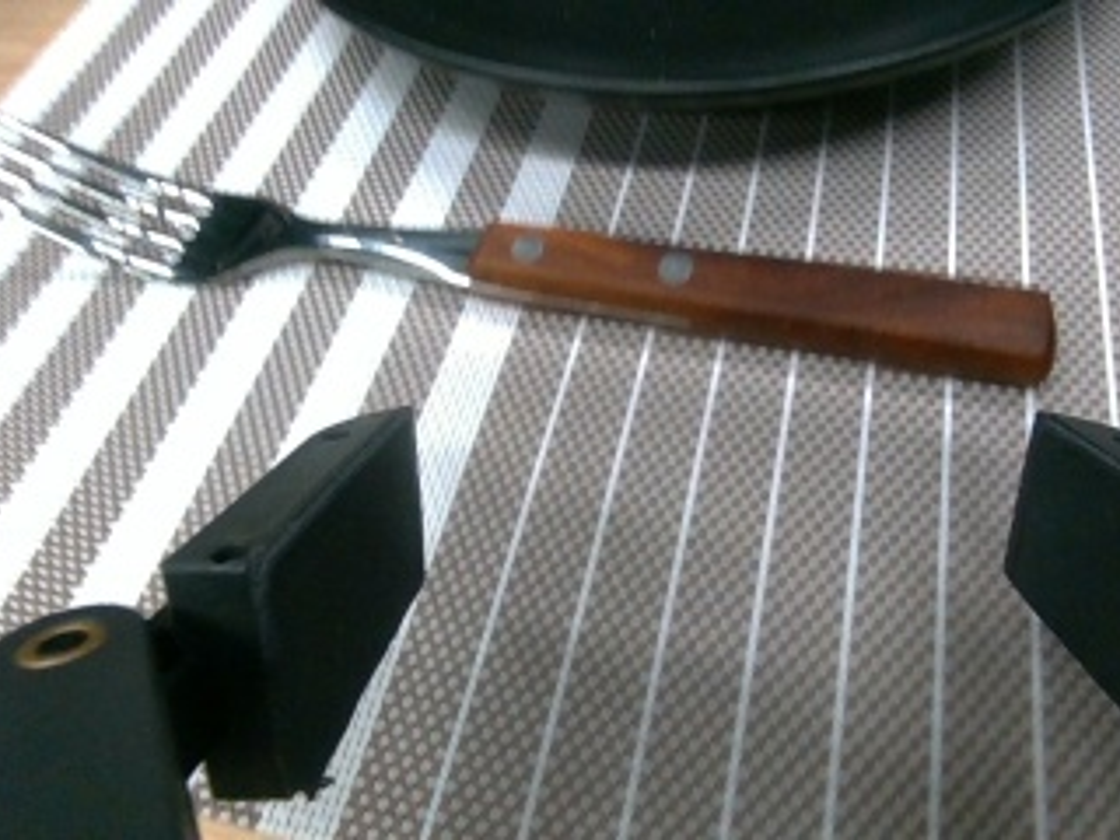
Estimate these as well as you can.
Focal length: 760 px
If the photo were flipped vertically, which side would the dark brown wooden handle at (915, 323) be on, right or left? -> Right
To get rid of the dark brown wooden handle at (915, 323) with a single half-width crop, which side should I cut away, right or left? -> Right
